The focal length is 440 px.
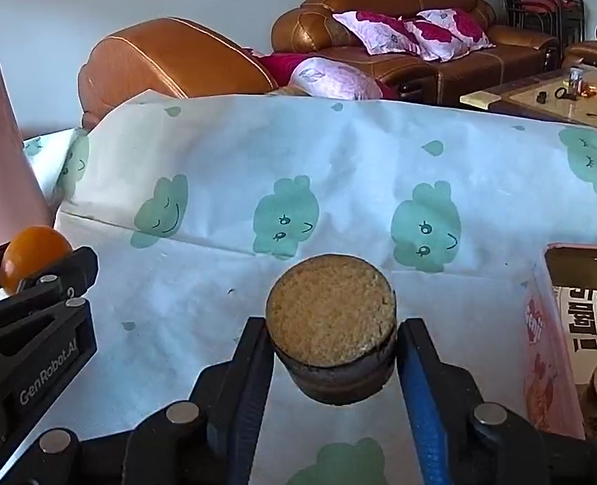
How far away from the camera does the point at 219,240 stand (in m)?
0.29

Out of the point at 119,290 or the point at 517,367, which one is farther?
the point at 119,290

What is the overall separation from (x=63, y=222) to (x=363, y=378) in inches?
11.42

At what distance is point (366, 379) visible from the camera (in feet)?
0.35

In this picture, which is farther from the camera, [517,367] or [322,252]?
[322,252]

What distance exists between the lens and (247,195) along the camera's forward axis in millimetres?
298

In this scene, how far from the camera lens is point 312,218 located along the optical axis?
28.6 cm

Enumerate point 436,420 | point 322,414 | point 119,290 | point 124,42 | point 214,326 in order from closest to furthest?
point 436,420 < point 322,414 < point 214,326 < point 119,290 < point 124,42

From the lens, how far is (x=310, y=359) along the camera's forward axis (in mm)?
102

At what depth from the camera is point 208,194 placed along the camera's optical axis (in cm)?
30.5

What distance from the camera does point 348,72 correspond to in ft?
4.29

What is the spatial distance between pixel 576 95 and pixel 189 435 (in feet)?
6.50

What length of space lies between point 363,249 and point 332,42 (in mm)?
2267

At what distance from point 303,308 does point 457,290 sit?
14.6 cm

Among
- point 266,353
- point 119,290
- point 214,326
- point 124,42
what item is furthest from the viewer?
point 124,42

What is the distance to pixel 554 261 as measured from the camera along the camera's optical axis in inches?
7.30

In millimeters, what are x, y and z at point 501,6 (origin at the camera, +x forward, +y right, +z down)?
(3466, 1961, -2309)

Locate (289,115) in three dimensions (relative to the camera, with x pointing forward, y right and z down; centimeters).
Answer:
(31.7, -0.7, -9.5)

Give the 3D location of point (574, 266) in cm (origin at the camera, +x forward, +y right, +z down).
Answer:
(18.5, 13.6, 1.4)

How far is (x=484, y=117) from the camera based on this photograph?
0.27 m

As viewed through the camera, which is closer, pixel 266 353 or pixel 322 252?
pixel 266 353

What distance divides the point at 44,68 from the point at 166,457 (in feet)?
7.58

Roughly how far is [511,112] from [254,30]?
1.67 m
